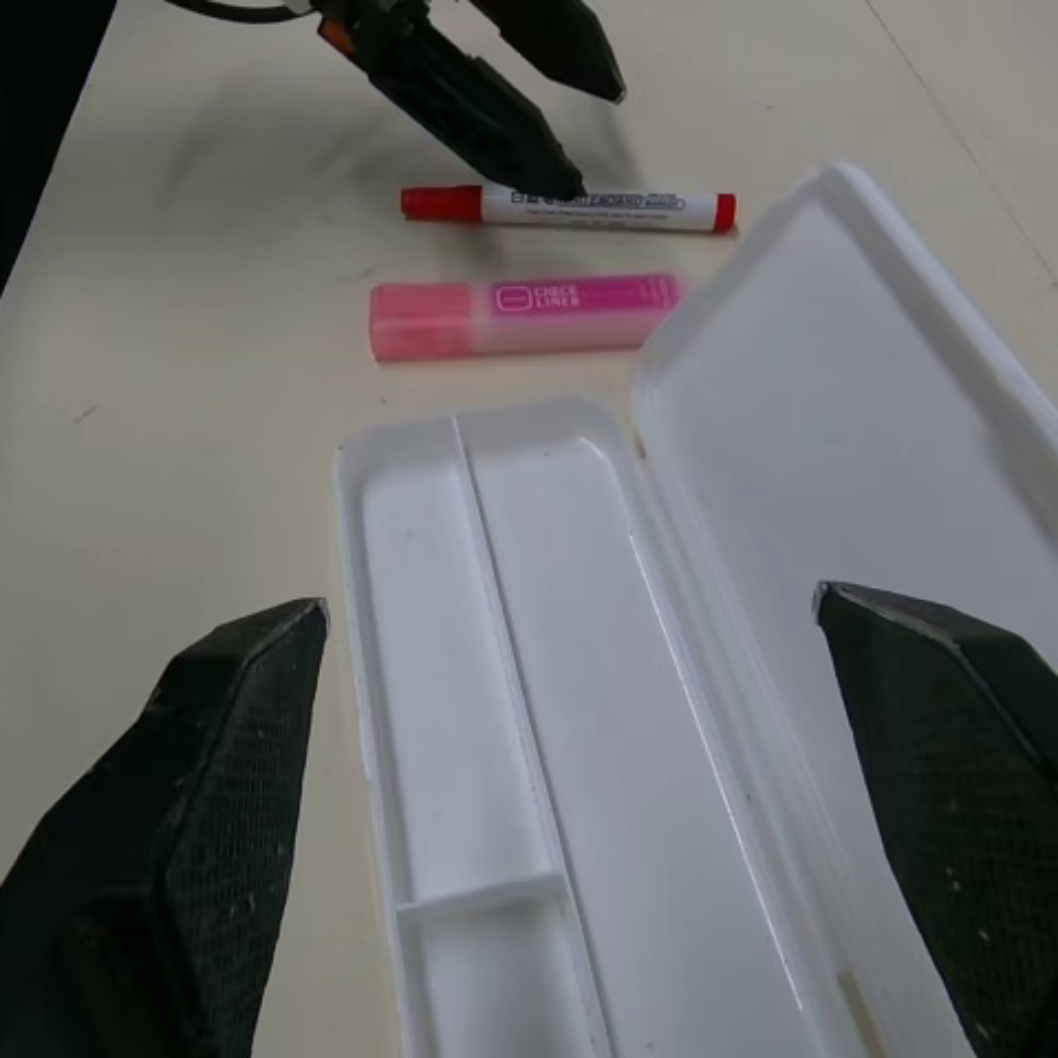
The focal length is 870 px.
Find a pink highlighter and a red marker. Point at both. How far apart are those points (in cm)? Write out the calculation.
Pink highlighter: at (422, 320), depth ≈ 28.9 cm
Red marker: at (470, 203), depth ≈ 33.1 cm
Difference across the image ≈ 5.7 cm
Depth difference = 33.1 - 28.9 = 4.2 cm
Total distance = √(difference across the image² + depth difference²) = √(5.7² + 4.2²) = 7.1 cm
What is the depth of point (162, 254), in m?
0.33
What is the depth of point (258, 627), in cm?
9.0
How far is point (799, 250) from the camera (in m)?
0.21
